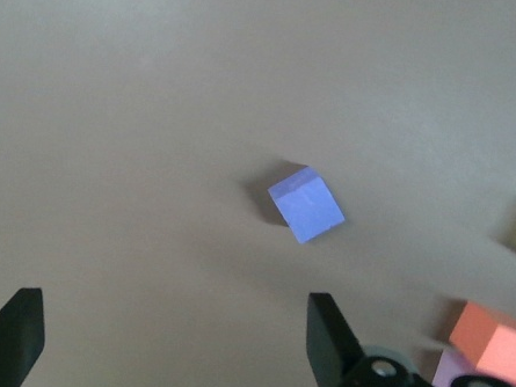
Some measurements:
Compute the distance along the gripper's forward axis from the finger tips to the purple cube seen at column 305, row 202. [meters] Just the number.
0.339
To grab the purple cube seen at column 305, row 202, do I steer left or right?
right
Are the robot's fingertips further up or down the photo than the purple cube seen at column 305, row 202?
down
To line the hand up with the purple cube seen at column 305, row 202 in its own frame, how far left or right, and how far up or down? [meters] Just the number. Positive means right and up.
0.123, -0.030
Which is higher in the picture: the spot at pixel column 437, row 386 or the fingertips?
the fingertips
